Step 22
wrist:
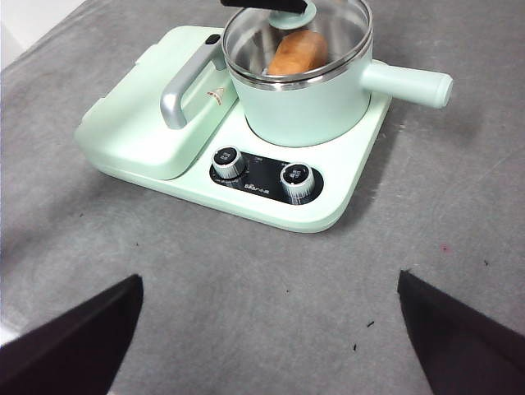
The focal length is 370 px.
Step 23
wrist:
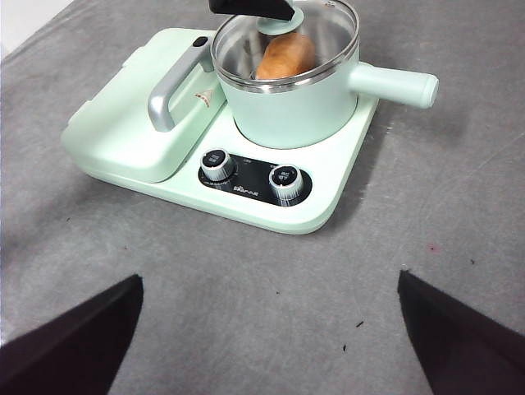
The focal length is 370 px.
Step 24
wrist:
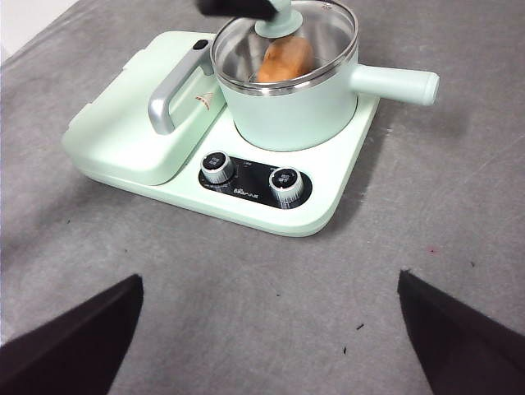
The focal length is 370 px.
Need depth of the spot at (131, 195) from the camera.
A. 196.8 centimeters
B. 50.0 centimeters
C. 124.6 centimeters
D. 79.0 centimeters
B
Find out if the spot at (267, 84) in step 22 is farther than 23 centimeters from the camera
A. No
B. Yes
B
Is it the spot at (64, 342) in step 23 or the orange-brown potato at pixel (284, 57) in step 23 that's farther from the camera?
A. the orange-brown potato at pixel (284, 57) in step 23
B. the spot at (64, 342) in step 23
A
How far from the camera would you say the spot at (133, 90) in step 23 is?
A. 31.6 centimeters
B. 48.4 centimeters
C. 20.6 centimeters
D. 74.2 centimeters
B
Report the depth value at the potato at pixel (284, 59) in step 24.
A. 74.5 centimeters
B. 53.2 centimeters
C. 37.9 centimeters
C
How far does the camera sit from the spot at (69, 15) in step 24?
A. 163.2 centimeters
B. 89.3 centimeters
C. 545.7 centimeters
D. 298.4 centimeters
B
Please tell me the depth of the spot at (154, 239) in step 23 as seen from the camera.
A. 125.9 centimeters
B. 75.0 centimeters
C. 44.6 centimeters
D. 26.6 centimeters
C
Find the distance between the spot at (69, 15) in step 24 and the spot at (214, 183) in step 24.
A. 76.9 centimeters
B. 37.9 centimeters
A
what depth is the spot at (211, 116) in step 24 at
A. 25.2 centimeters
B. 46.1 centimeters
B
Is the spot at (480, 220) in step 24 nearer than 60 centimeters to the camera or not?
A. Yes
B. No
A
